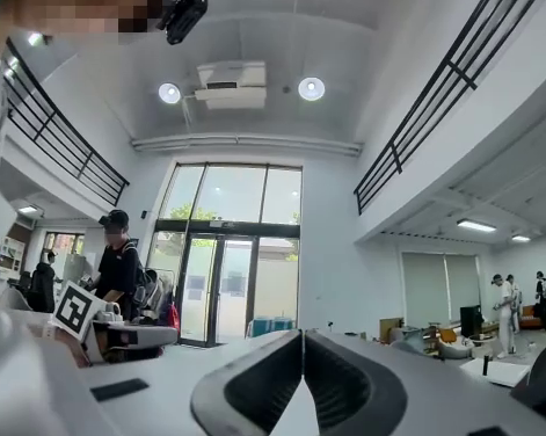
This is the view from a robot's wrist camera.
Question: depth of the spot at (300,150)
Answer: Approximately 174.5in

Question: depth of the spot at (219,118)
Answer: Approximately 181.7in

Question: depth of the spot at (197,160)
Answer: Approximately 183.0in

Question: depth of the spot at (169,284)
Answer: Approximately 131.4in

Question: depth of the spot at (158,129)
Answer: Approximately 183.2in

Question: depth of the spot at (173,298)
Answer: Approximately 132.5in

